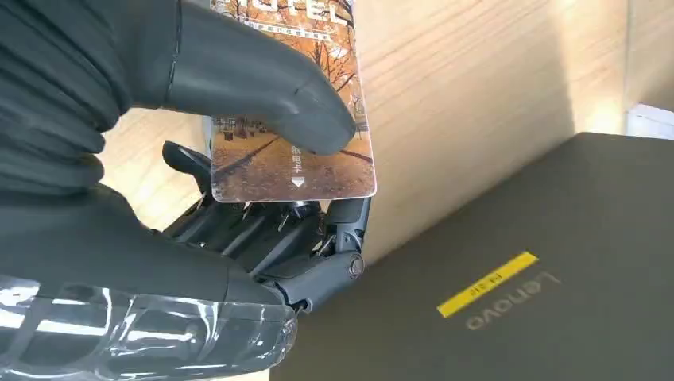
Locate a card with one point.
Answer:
(302, 170)

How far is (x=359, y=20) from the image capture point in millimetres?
228
